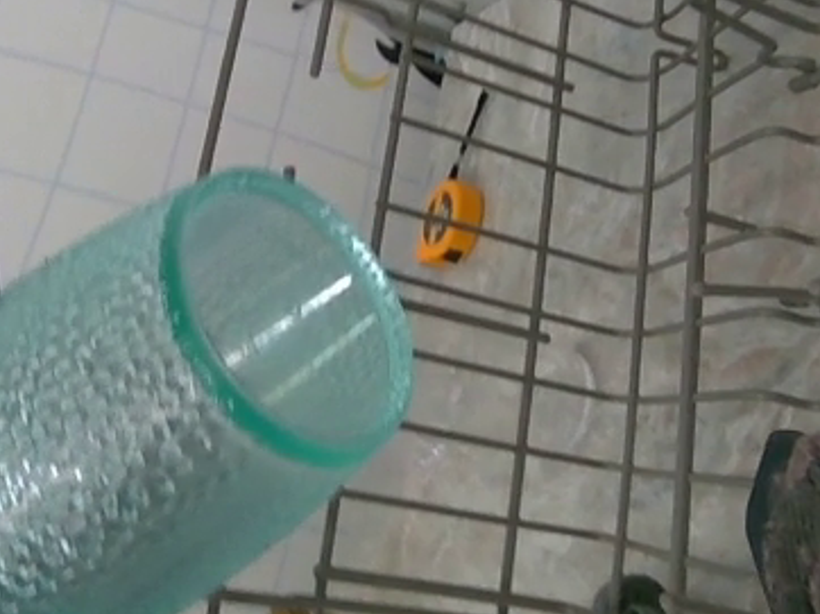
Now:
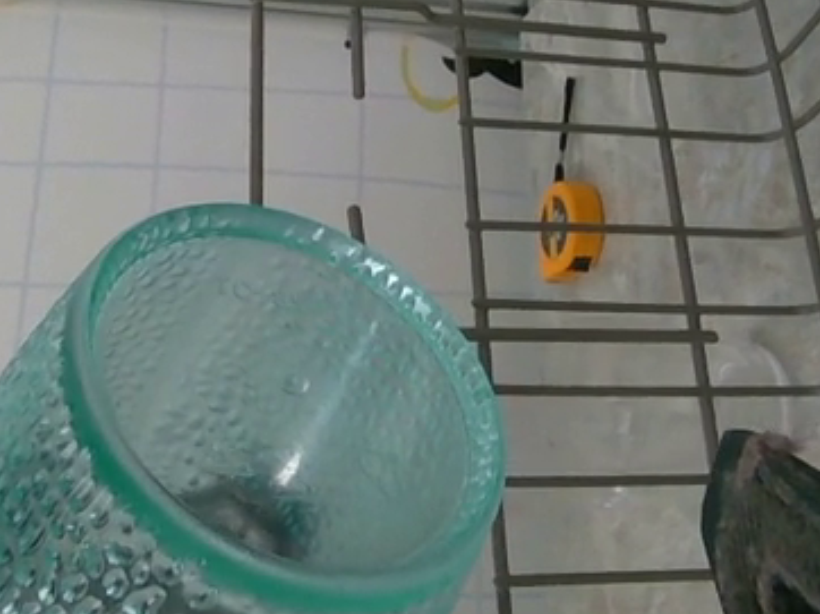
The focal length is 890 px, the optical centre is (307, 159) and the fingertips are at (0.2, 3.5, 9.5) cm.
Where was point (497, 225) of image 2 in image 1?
[398, 208]
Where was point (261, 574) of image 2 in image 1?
[261, 418]
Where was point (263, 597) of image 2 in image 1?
[256, 434]
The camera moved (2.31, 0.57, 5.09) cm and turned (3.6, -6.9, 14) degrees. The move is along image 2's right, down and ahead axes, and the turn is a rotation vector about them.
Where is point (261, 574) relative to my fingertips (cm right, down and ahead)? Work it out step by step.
Match in image 1: (261, 418)
Lens distortion: small
Corrected for the turn = (261, 418) rotated by (-3.6, 6.9, -14) degrees = (440, 471)
Disparity in x = 440 - 261 = 179 px
Pixels from centre = 440 - 307 = 133 px
Depth = (focal length * move right - pixels from centre * move ahead) / disparity = (890 * 2.31 - 133 * 5.09) / 179 = (2055.9 - 676.97) / 179 = 1378.93 / 179 = 7.7 cm
Right of the camera = (x - centre x) * depth / focal length = (261 - 307) * 7.7 / 890 = -0.4 cm
Down from the camera = (y - centre y) * depth / focal length = (574 - 159) * 7.7 / 890 = 3.6 cm
Offset = (right, down, depth) - fingertips = (-0.4, 3.6, 7.7) - (0.2, 3.5, 9.5) = (-0.6, 0.1, -1.8) cm
Would the fingertips close on that exact spot? yes
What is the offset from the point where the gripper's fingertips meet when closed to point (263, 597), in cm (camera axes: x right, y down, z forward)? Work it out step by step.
Match in image 1: (256, 434)
Lens distortion: small
Corrected for the turn = (256, 434) rotated by (-3.6, 6.9, -14) degrees = (439, 489)
Disparity in x = 439 - 263 = 176 px
Pixels from centre = 439 - 307 = 132 px
Depth = (focal length * move right - pixels from centre * move ahead) / disparity = (890 * 2.31 - 132 * 5.09) / 176 = (2055.9 - 671.88) / 176 = 1384.02 / 176 = 7.9 cm
Right of the camera = (x - centre x) * depth / focal length = (263 - 307) * 7.9 / 890 = -0.4 cm
Down from the camera = (y - centre y) * depth / focal length = (597 - 159) * 7.9 / 890 = 3.9 cm
Offset = (right, down, depth) - fingertips = (-0.4, 3.9, 7.9) - (0.2, 3.5, 9.5) = (-0.6, 0.4, -1.6) cm
Would the fingertips close on that exact spot? yes
